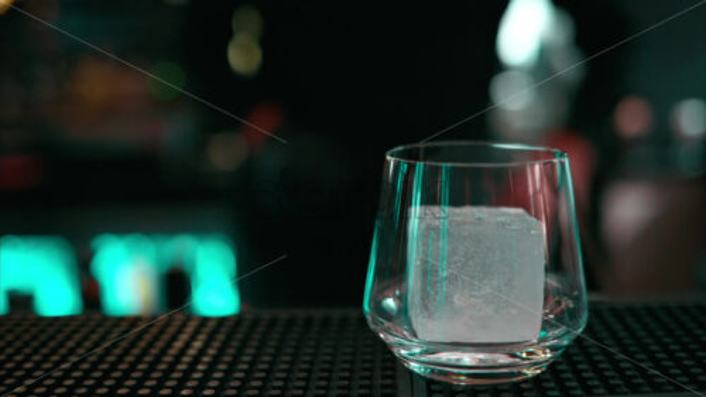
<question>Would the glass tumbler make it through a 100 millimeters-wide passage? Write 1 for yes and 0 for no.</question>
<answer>1</answer>
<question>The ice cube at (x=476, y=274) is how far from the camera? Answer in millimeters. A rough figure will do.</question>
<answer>It's about 404 millimeters away.</answer>
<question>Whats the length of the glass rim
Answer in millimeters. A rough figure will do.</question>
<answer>around 77 millimeters</answer>
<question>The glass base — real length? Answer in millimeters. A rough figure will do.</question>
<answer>Around 56 millimeters, longest side.</answer>
